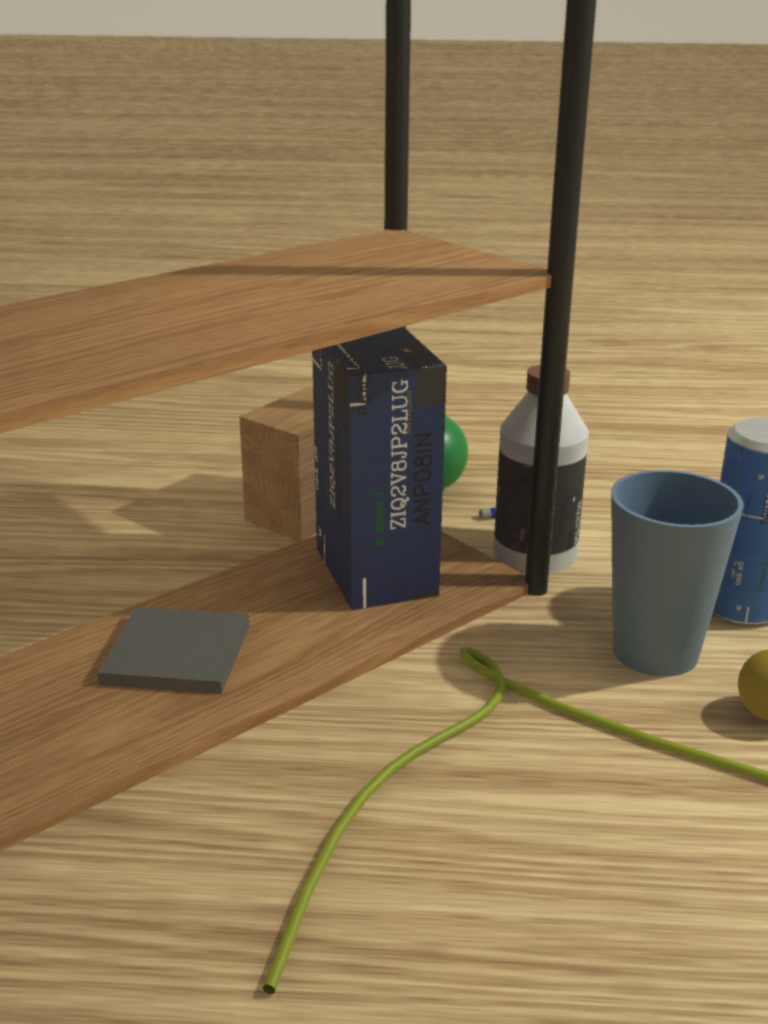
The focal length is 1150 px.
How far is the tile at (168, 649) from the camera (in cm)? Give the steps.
Actual size ≈ 7.9 cm
Edges: (113, 645), (237, 654)
Size in pixels = √((237 - 113)² + (654 - 645)²) = 124 px
Depth = focal length · actual size / size in pixels = 1150 · 7.9 / 124 = 73.3 cm
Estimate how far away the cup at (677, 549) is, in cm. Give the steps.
Actual size ≈ 12.9 cm
Edges: (677, 471), (677, 674)
Size in pixels = 674 - 471 = 203 px
Depth = focal length · actual size / size in pixels = 1150 · 12.9 / 203 = 73.1 cm
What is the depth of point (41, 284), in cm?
150.5
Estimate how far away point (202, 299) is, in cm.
66.0
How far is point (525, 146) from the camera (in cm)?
247.7
